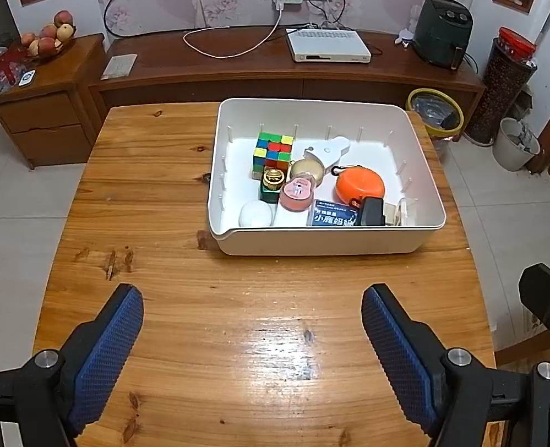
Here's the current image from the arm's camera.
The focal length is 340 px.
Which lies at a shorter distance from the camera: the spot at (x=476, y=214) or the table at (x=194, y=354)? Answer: Looks like the table at (x=194, y=354).
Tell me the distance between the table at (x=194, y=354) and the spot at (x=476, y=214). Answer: Close to 136.3 cm.
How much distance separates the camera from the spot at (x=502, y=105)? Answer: Around 130.6 cm.
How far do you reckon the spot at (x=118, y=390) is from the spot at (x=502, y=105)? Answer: I get 179.0 cm.
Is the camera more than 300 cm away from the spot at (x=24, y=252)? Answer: no
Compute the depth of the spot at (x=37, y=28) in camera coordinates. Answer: It's roughly 106.3 cm from the lens.
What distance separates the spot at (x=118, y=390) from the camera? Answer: Looks like 35.0 cm.
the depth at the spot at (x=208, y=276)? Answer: Depth: 44.2 cm.
